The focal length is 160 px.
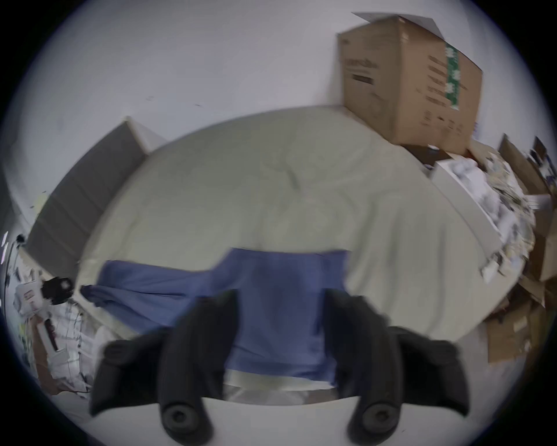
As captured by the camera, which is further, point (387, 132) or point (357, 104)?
point (357, 104)

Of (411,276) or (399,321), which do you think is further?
(411,276)

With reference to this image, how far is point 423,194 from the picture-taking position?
0.317m

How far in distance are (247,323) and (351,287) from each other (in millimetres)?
170

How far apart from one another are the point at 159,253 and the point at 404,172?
2.316ft

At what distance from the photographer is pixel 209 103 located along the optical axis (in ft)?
2.687

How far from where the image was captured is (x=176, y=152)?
752 millimetres

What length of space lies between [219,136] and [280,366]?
908mm

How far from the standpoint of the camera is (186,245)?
1.113ft

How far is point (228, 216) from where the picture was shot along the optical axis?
14.52 inches

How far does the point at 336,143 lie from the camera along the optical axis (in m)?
0.500

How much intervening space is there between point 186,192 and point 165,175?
10.17 inches

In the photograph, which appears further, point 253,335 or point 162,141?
point 162,141

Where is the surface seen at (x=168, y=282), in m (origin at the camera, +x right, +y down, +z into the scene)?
(-0.227, 0.121, 0.279)

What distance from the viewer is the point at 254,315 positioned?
0.731 feet

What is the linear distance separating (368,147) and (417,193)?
0.779 feet

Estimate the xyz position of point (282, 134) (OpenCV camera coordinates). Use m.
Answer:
(0.015, -0.352, 0.597)

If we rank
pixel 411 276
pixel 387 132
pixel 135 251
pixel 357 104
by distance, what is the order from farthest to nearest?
pixel 357 104
pixel 387 132
pixel 135 251
pixel 411 276

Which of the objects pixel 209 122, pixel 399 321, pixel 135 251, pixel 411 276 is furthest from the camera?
pixel 209 122

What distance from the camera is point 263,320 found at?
8.50 inches

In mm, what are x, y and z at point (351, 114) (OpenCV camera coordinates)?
(390, -585, 704)

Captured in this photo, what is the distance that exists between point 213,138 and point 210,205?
0.529 meters

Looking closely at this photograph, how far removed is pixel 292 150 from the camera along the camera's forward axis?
0.506 meters
